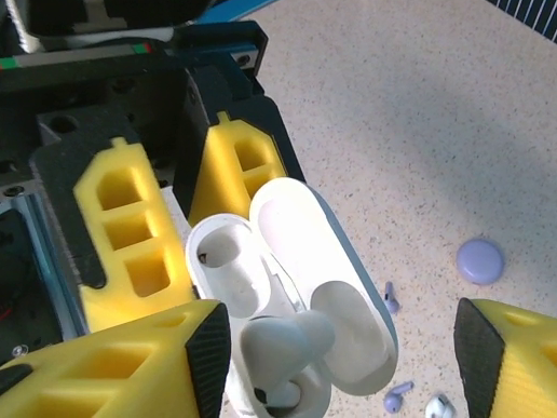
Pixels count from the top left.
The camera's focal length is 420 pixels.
toward the seated earbud, the camera-relative depth direction for the flat round purple disc: closer
Left/right direction to push the seated earbud to the flat round purple disc: right.
